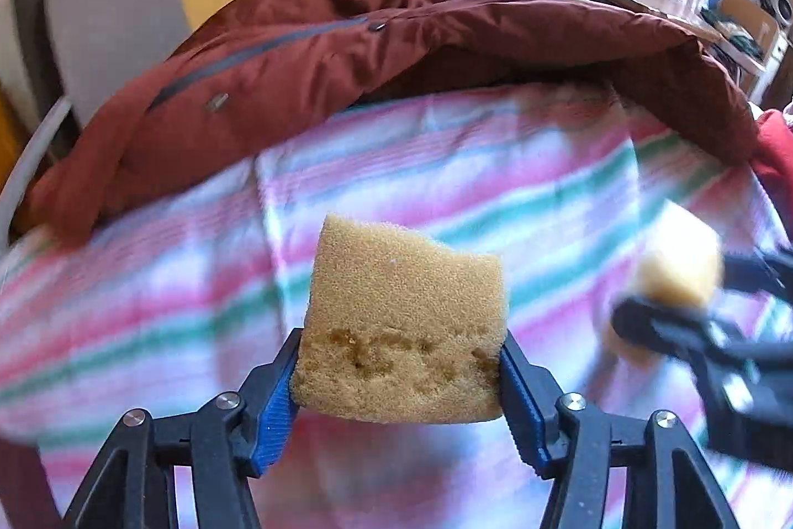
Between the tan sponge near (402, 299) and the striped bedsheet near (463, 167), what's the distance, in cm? 12.8 cm.
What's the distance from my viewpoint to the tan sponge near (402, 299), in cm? 9.1 cm.
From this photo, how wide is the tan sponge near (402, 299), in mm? 56 mm.
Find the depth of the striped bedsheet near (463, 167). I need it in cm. 19.8 cm.
